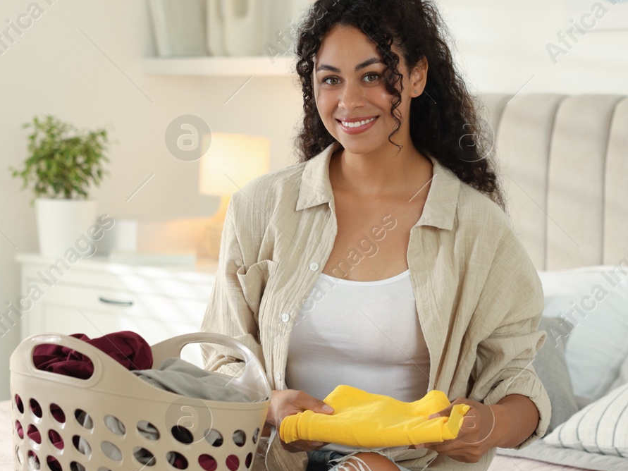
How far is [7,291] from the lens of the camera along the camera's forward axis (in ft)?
11.9

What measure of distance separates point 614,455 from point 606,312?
472mm

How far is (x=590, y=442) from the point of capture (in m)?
2.07

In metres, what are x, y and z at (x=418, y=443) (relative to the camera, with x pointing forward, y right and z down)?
(1.33, 0.13, 0.26)

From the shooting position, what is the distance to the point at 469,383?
1.61m

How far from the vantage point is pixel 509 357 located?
1.55m

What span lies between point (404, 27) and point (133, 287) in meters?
1.89

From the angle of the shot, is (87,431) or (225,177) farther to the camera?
(225,177)

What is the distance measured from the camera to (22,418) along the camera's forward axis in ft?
4.01

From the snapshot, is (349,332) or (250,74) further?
(250,74)

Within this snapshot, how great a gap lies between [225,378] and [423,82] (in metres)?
0.59

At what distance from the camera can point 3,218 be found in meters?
3.63

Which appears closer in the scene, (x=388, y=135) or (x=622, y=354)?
(x=388, y=135)

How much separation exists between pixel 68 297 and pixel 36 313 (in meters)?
0.18

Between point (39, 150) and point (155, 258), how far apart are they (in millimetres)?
520

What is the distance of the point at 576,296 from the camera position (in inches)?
96.4

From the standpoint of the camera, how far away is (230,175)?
135 inches

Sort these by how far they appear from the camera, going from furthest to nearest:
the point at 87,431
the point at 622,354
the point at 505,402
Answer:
the point at 622,354 > the point at 505,402 > the point at 87,431

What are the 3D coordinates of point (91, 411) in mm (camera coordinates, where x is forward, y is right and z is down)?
(1156, -243, 193)

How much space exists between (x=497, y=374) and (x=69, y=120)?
2.55 meters

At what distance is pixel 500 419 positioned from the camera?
4.82ft

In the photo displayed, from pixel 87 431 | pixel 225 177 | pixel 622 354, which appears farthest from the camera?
pixel 225 177

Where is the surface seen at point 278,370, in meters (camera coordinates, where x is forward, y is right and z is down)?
(1.59, -0.05, 0.20)
